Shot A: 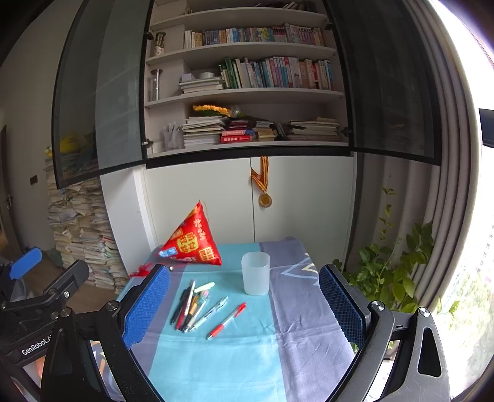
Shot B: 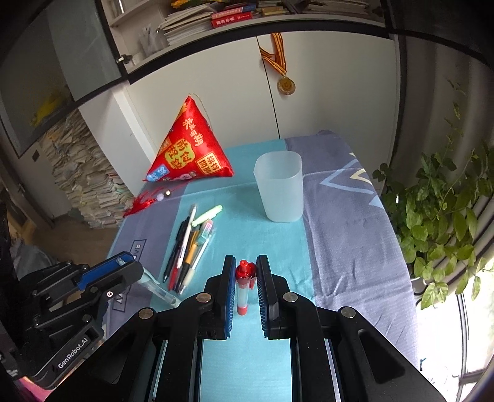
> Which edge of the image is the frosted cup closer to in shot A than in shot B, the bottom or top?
Bottom
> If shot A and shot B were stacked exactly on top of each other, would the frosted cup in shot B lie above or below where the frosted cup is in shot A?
Above
